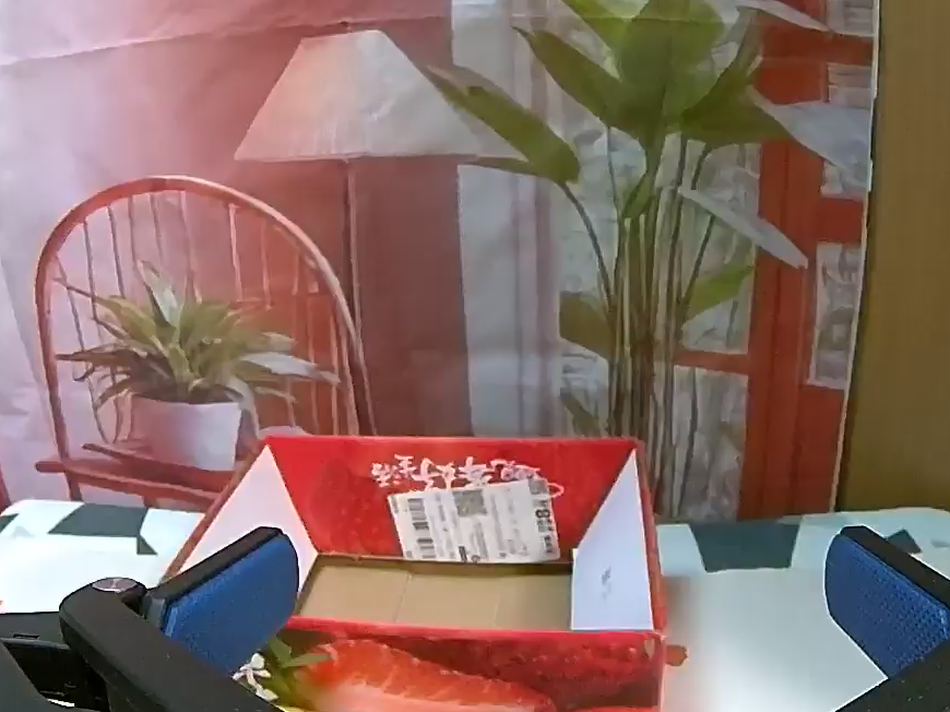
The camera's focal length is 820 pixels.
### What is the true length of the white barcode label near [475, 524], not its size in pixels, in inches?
Looks like 5.3 in.

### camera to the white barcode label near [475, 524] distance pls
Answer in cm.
Close to 65.8 cm.

